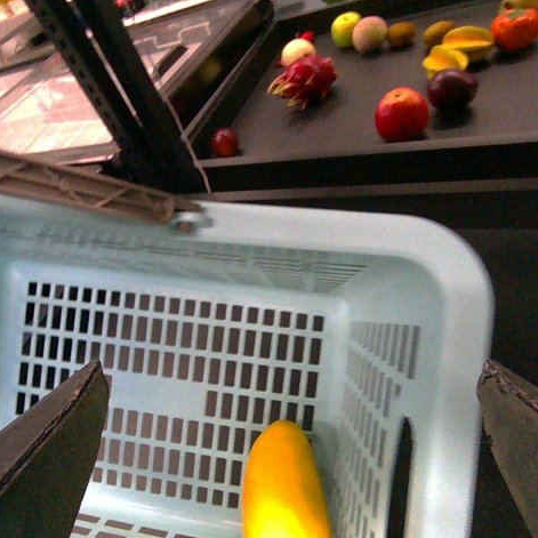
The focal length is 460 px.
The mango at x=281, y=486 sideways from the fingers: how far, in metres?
Right: 0.017 m
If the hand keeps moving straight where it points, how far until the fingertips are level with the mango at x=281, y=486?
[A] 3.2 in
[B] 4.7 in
[B]
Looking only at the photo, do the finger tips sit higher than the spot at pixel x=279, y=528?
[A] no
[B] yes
[B]
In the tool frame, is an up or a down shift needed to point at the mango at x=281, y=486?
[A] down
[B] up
[A]
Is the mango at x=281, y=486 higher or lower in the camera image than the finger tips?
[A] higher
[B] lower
[B]
